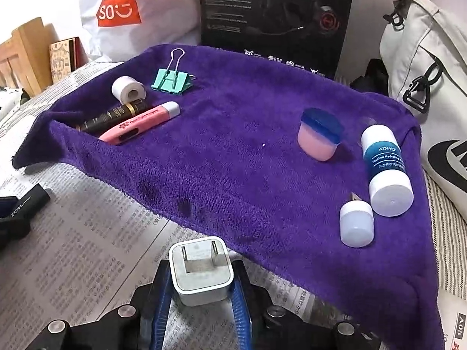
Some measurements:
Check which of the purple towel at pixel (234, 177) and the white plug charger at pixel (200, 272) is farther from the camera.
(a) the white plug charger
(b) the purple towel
(b)
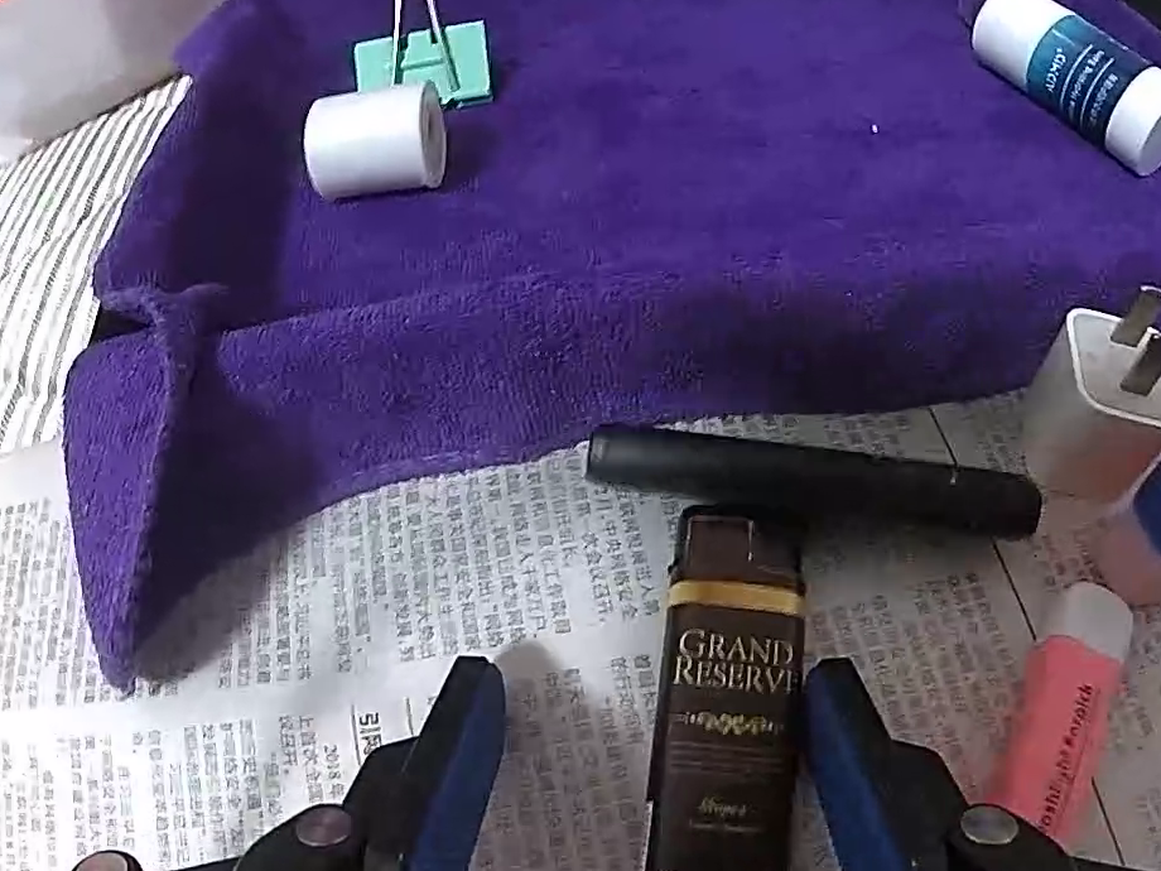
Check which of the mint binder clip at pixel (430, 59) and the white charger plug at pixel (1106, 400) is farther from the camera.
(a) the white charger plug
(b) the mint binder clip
(b)
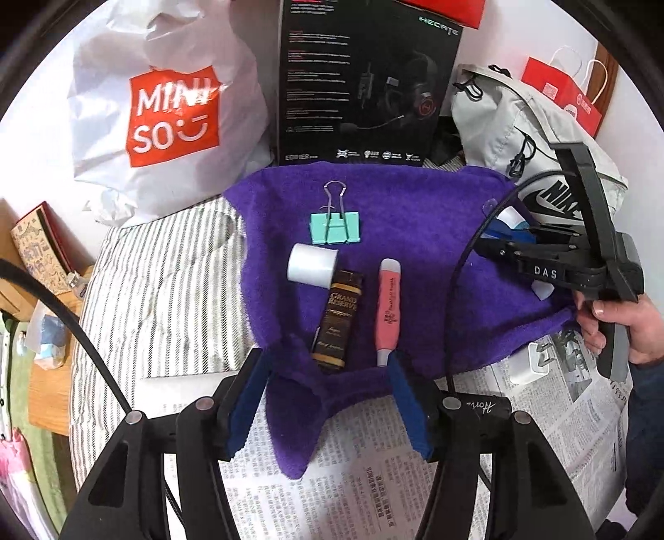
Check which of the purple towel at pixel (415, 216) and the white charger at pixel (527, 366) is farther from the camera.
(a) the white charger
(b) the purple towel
(b)
